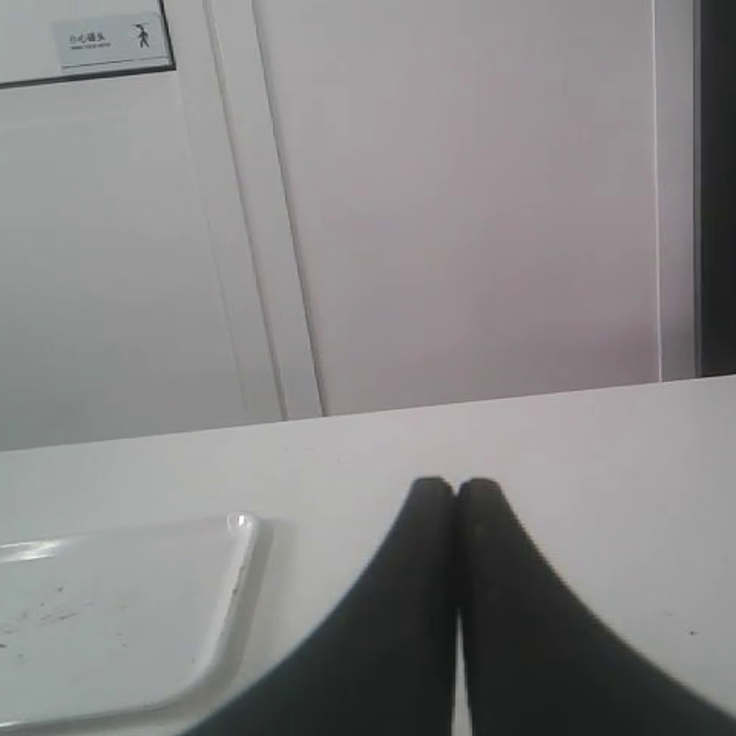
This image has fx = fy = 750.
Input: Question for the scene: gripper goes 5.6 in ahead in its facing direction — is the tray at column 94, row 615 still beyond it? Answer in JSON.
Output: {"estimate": true}
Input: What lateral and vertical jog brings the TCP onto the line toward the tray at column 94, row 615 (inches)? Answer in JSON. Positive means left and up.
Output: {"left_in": 8.3, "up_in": -9.9}
